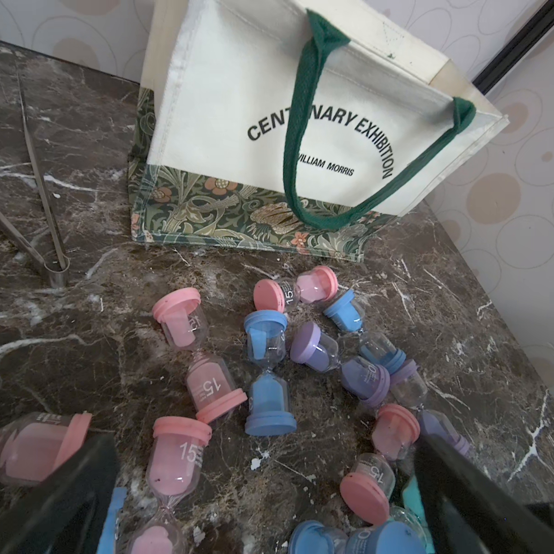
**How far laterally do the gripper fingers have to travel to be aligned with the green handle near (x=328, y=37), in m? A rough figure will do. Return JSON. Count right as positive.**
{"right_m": 0.04}

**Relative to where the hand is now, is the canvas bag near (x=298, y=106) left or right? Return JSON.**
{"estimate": "right"}

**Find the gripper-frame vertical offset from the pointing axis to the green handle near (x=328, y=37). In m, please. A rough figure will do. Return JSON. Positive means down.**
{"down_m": -0.12}

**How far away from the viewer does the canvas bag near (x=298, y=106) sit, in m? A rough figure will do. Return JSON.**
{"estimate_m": 0.21}

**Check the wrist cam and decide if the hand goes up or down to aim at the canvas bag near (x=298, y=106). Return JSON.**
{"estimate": "up"}

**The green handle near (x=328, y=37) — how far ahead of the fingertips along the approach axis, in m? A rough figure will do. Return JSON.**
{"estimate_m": 0.17}

